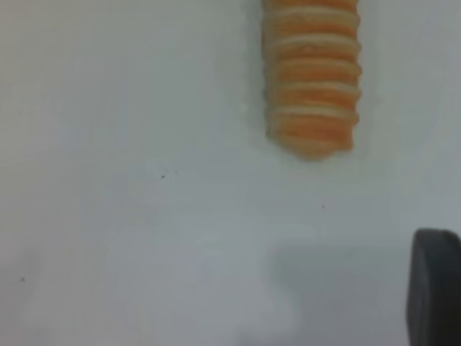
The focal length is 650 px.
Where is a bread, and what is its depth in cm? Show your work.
Pixel: (310, 46)
Opposite edges: (262, 49), (359, 47)
Size in pixels = √((359 − 262)² + (49 − 47)²) = 97 px
True size ≈ 6.3 cm
Distance = focal length × true size / size in pixels = 650 × 6.3 / 97 = 42.2 cm
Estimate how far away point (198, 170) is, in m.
0.43
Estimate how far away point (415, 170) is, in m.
0.43
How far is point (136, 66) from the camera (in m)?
0.44
